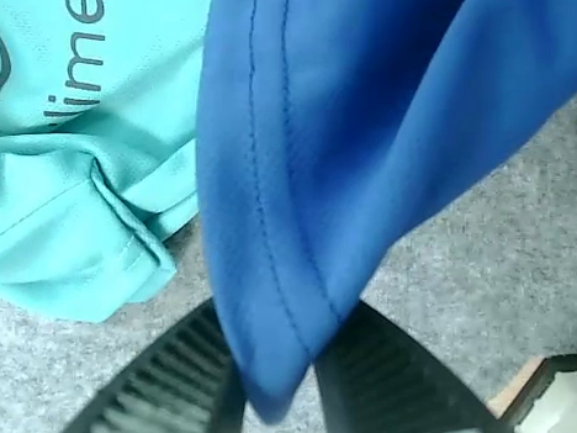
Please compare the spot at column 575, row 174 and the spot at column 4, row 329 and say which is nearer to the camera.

the spot at column 575, row 174

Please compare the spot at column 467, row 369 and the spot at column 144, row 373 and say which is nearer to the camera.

the spot at column 144, row 373

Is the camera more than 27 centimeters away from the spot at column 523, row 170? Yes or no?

no

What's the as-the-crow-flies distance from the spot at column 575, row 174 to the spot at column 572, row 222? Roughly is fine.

~2 centimeters

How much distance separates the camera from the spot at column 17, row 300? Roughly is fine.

~22 centimeters

